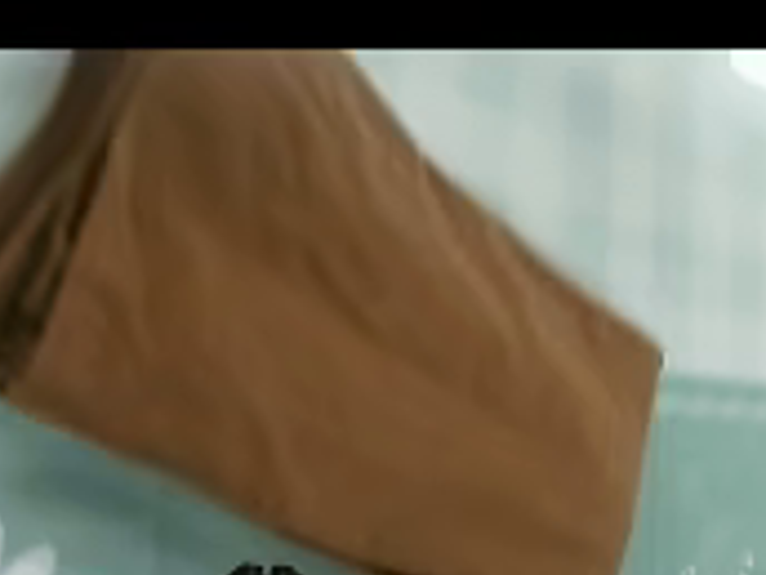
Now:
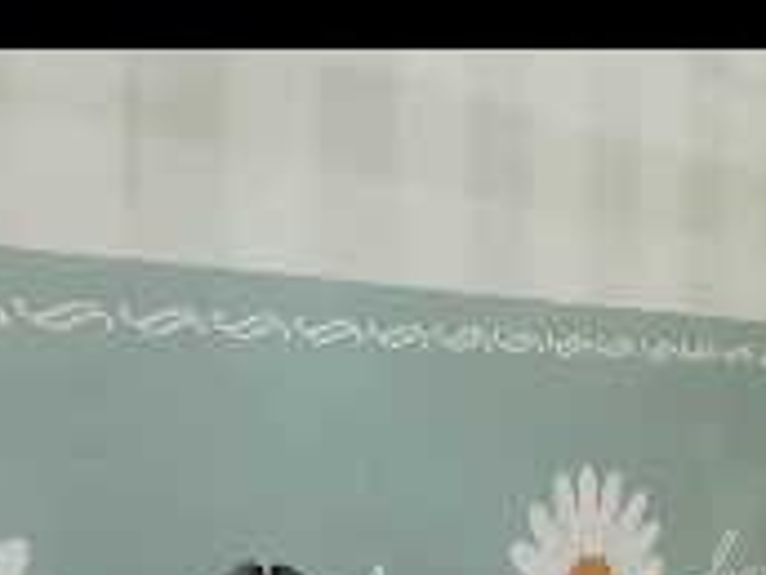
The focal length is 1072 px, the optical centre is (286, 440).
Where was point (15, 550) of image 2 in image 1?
[44, 553]
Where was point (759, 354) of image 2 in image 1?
[722, 399]
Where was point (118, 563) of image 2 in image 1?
[132, 568]
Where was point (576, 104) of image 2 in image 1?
[554, 168]
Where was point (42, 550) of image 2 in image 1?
[66, 553]
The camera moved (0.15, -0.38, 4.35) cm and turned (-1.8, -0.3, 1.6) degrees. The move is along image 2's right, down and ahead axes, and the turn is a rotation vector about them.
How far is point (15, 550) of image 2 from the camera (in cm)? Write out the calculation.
Match in image 1: (44, 553)
Lens distortion: small
Without the rotation = (44, 553) rotated by (1.8, 0.3, -1.6) degrees = (53, 526)
Disparity in x = 53 - 15 = 38 px
Pixels from centre = 53 - 286 = -233 px
Depth = (focal length × move right - pixels from centre × move ahead) / disparity = (1072 × 0.15 - (-233) × 4.35) / 38 = (160.8 - (-1013.55)) / 38 = 1174.35 / 38 = 30.9 cm
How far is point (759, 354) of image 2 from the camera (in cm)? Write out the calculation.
Match in image 1: (722, 399)
Lens distortion: small
Without the rotation = (722, 399) rotated by (1.8, 0.3, -1.6) degrees = (728, 353)
Disparity in x = 728 - 759 = -31 px
Pixels from centre = 728 - 286 = 442 px
Depth = (focal length × move right - pixels from centre × move ahead) / disparity = (1072 × 0.15 - 442 × 4.35) / (-31) = (160.8 - 1922.7) / (-31) = -1761.9 / (-31) = 56.8 cm
